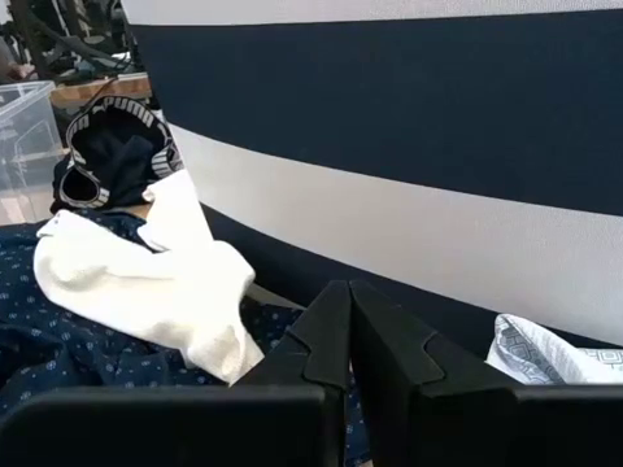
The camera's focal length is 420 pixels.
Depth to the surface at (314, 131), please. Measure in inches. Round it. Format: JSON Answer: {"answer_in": 8}
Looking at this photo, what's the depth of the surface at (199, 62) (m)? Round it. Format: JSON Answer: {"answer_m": 0.23}
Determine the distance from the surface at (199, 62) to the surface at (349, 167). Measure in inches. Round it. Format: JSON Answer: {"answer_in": 4}
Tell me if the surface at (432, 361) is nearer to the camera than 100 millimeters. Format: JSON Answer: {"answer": true}
